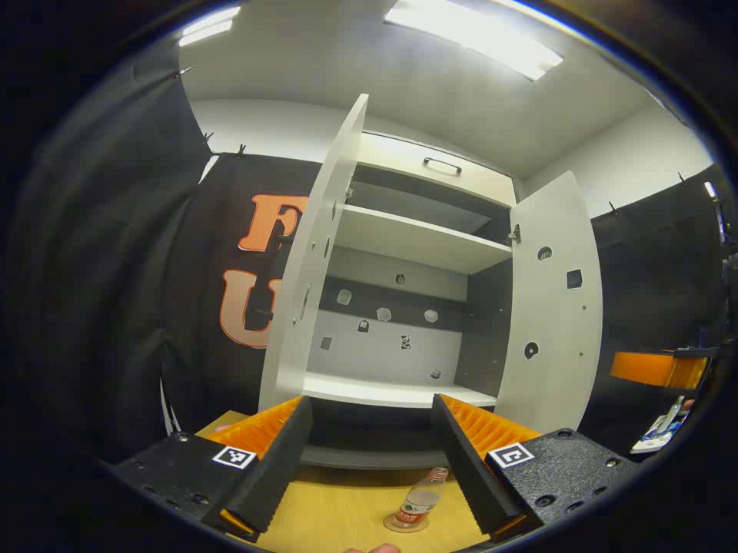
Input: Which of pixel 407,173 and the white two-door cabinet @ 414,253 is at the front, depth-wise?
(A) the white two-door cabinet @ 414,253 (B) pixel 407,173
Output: (B)
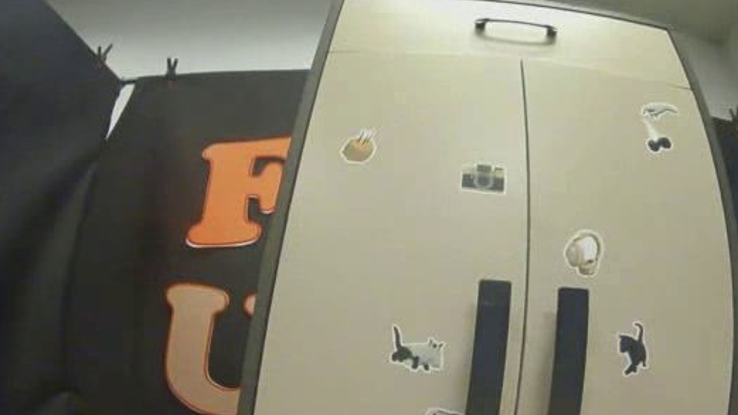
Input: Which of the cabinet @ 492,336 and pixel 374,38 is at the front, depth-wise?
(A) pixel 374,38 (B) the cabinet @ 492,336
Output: (B)
